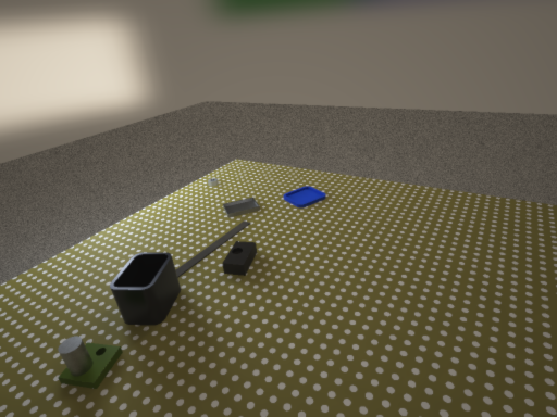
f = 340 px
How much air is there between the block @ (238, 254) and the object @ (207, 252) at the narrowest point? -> 54 millimetres
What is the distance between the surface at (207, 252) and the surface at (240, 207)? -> 236 millimetres
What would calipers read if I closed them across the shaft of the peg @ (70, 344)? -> 34 millimetres
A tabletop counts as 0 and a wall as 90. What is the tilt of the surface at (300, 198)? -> 4 degrees
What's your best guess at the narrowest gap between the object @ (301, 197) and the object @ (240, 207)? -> 88 millimetres
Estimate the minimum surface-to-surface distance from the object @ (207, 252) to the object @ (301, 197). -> 156 millimetres
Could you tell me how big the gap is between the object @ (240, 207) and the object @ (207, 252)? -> 45 millimetres
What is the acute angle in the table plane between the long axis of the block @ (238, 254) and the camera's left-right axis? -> 76 degrees
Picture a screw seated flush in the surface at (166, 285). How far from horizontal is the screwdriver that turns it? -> 0 degrees
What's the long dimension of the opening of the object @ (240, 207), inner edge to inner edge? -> 92 millimetres
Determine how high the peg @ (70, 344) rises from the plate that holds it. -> 53 millimetres
